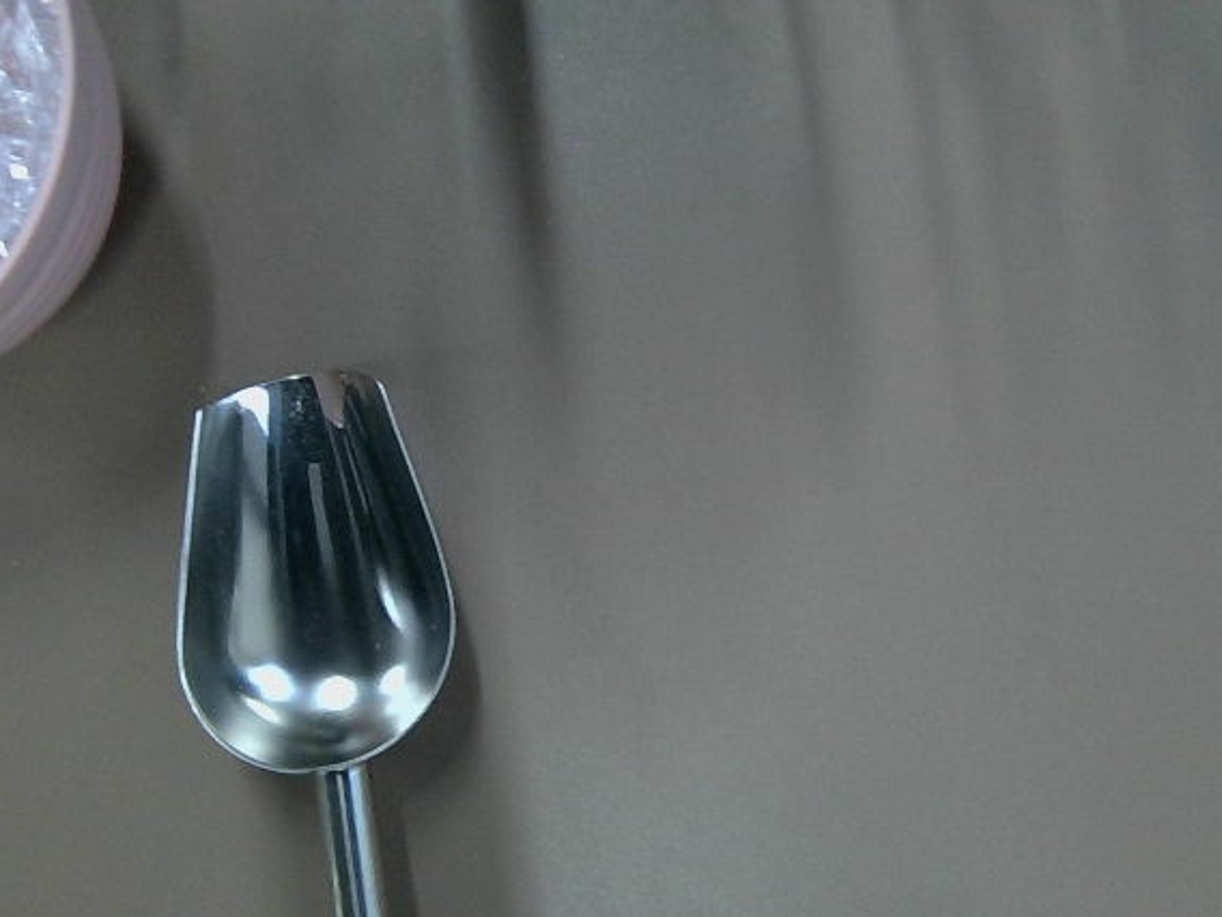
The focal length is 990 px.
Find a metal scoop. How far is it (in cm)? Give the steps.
Location: (317, 593)
Endpoints: (190, 702), (429, 702)
Apparent size = 429 − 190 = 239 px
Real size ≈ 8.1 cm
Depth = focal length × real size ÷ apparent size = 990 × 8.1 ÷ 239 = 33.6 cm
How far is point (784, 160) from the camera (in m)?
0.38
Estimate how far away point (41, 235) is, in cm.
30.3
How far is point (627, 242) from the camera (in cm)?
38.3
